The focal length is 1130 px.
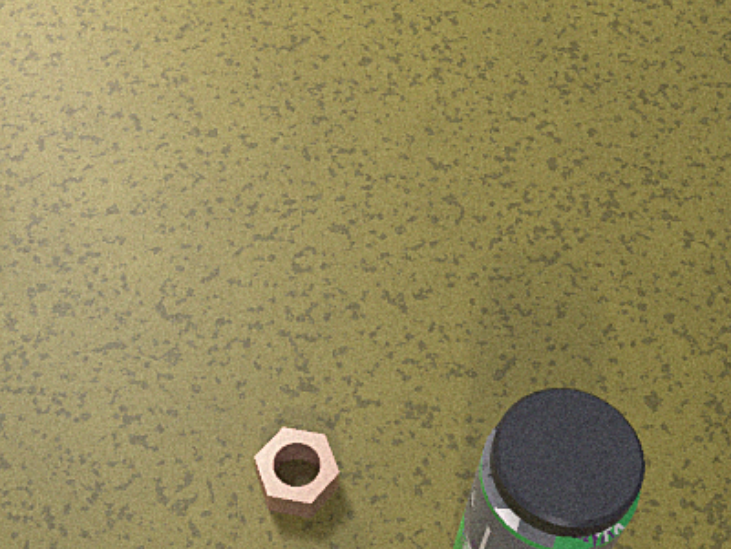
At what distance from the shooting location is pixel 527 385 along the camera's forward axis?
63.6 centimetres

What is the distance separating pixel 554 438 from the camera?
1.528ft

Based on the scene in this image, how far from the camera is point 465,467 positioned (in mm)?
607

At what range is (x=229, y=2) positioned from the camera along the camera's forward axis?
79.4 centimetres

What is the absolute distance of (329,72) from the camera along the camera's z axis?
2.497ft

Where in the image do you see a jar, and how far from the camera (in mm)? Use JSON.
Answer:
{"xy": [547, 507], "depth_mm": 449}

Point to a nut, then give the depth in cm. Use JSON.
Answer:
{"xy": [296, 449], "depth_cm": 59.5}

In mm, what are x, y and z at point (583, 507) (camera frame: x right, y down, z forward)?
(86, 91, 450)

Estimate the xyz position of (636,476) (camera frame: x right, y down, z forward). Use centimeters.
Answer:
(10.8, 8.1, 45.8)

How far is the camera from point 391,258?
67.9cm

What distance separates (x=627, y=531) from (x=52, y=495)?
0.982 ft

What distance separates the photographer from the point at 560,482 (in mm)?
455

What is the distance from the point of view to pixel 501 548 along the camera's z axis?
485 mm
